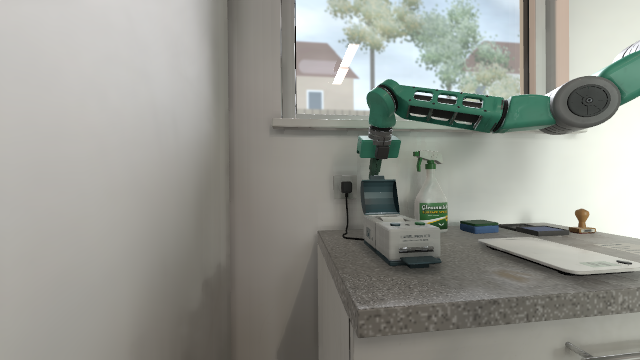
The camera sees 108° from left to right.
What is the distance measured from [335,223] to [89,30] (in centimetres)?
72.1

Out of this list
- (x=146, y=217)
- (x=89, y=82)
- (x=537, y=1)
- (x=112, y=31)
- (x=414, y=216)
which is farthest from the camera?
(x=537, y=1)

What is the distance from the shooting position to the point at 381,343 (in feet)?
1.162

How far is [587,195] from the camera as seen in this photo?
0.949 metres

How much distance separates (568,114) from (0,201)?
0.780 metres

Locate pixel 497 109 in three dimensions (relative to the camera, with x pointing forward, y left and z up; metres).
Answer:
(0.500, -0.379, 0.151)

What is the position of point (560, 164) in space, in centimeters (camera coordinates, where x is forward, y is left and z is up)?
(93.3, -95.9, 6.2)

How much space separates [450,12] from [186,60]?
341.0 cm

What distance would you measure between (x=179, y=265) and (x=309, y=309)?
531 mm

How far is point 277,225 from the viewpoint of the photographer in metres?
0.800

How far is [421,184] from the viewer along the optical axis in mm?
863

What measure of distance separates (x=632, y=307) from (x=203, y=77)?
36.04 inches

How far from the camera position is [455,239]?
2.226 ft

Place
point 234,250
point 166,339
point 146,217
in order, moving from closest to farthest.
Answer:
point 146,217
point 166,339
point 234,250

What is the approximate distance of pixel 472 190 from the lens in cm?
88.7

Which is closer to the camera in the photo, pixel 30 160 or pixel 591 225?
pixel 30 160

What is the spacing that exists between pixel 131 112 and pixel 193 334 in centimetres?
45.1

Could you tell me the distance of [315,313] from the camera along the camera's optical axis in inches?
32.17

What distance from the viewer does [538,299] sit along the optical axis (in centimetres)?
35.2

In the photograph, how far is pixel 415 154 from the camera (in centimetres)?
76.5

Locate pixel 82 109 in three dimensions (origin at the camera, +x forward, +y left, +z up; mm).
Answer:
(234, 238, 71)

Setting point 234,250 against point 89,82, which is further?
point 234,250
